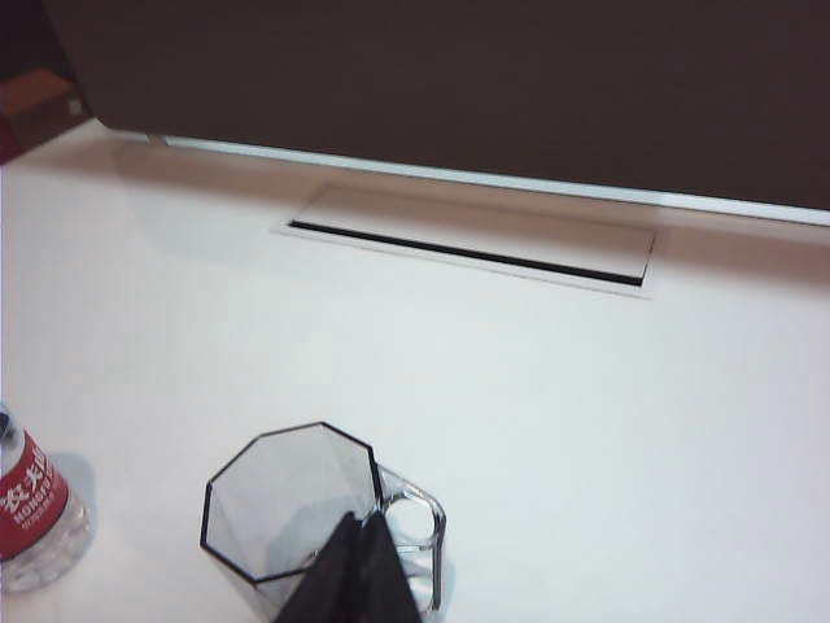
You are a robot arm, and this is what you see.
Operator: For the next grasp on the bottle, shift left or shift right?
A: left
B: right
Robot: A
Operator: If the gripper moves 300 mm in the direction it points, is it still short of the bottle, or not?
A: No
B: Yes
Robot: A
